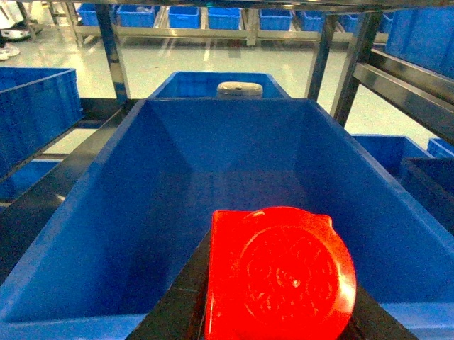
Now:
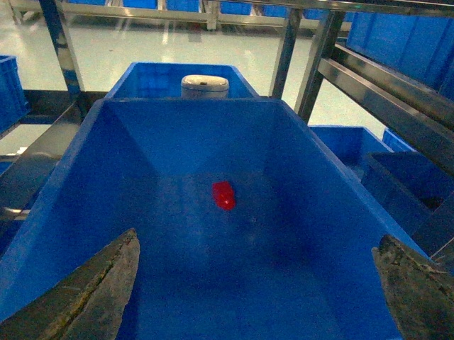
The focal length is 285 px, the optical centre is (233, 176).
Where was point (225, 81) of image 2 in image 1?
[260, 86]
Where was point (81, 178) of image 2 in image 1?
[122, 160]
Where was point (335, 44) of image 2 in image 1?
[372, 49]
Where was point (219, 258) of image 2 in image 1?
hidden
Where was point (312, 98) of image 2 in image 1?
[347, 104]
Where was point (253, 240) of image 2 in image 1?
hidden
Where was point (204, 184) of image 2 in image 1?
[235, 180]
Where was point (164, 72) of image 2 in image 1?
[203, 80]
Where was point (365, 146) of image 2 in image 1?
[407, 155]
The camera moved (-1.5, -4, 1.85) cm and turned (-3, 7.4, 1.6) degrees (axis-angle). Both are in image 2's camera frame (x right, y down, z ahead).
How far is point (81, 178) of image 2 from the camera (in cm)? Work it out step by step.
Same point in image 1: (122, 160)
Lens distortion: small
Without the rotation = (122, 160) rotated by (3, -7.4, -1.6) degrees = (76, 147)
Parallax in y = 147 - 178 = -31 px
Pixels from centre = 147 - 176 = -29 px
Depth = (focal length × move down - pixels from centre × move ahead) / parallax = (285 × (-4) - (-29) × 1.85) / (-31) = (-1140 - (-53.65)) / (-31) = -1086.35 / (-31) = 35.0 cm
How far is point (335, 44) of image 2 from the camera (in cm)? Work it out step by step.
Same point in image 1: (372, 49)
Lens distortion: small
Without the rotation = (372, 49) rotated by (3, -7.4, -1.6) degrees = (328, 35)
Parallax in y = 35 - 44 = -9 px, too small to triangulate
Estimated depth ≈ 86.1 cm
